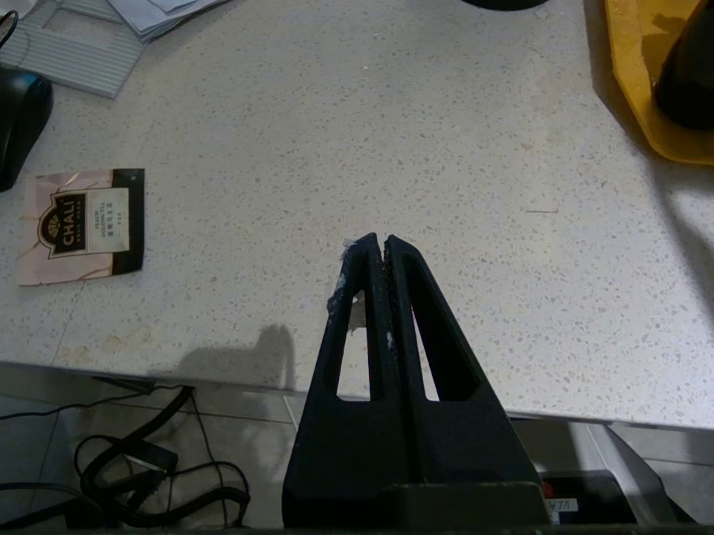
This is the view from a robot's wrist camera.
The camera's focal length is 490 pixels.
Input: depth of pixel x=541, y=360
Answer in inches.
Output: Roughly 13.2 in from the viewpoint.
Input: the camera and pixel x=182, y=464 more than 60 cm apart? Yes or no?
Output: Yes.
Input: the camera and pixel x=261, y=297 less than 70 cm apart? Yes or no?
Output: Yes.
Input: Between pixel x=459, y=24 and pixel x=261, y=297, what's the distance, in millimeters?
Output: About 304 mm.
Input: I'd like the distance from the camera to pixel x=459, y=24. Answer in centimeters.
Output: 44.0 cm or so.
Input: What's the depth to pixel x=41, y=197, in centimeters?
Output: 35.7 cm, roughly.
